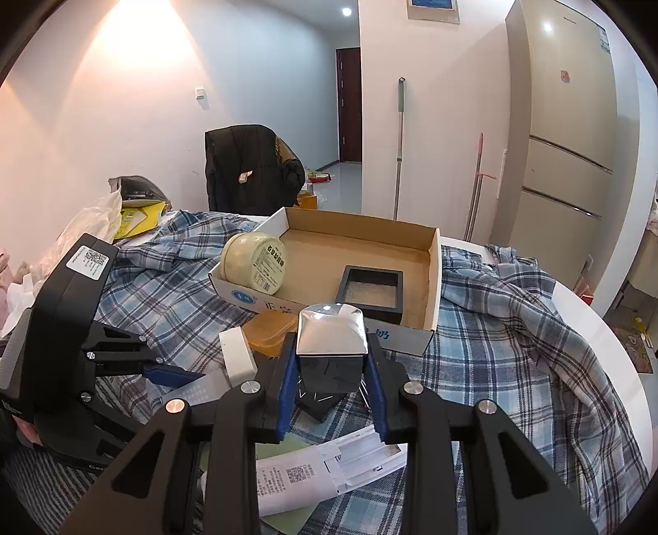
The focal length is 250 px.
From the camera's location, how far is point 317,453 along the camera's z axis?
130 mm

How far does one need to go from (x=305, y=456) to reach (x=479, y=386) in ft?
0.521

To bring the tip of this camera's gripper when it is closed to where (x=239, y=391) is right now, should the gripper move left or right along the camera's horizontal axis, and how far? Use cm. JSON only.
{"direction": "left", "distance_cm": 3.1}

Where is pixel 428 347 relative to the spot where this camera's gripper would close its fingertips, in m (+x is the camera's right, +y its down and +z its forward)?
(0.096, 0.034, 0.093)

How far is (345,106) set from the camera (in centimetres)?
360.3

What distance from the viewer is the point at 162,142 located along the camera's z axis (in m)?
1.344

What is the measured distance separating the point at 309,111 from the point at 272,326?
363.0 cm

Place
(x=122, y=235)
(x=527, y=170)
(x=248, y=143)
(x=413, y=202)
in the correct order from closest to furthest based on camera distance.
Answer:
1. (x=122, y=235)
2. (x=527, y=170)
3. (x=248, y=143)
4. (x=413, y=202)

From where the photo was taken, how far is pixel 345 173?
354.6 centimetres

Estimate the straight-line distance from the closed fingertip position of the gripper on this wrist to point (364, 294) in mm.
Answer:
159

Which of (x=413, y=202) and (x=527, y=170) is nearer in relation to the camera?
(x=527, y=170)

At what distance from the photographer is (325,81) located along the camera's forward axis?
10.202ft

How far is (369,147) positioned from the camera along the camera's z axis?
4.913 feet

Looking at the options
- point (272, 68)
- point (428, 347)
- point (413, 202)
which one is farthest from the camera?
point (272, 68)

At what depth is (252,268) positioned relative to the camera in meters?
0.243

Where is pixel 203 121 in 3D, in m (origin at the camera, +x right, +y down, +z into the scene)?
(-1.019, -1.258, 1.609)

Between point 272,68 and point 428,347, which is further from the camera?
point 272,68

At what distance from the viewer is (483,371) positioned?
0.632ft

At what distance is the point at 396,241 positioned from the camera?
0.352m

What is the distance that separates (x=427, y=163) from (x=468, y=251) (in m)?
1.286

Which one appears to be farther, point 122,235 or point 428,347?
point 122,235

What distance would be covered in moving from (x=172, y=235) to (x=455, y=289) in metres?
0.462

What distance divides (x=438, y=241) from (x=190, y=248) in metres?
0.362

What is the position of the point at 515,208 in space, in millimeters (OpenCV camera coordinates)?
(904, -322, 946)

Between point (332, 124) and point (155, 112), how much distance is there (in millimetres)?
3162

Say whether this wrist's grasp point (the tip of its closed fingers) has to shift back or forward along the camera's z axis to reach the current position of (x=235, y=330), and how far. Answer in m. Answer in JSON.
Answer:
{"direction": "forward", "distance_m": 0.063}

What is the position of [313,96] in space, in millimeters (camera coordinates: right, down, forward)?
(-207, -2531, 2954)
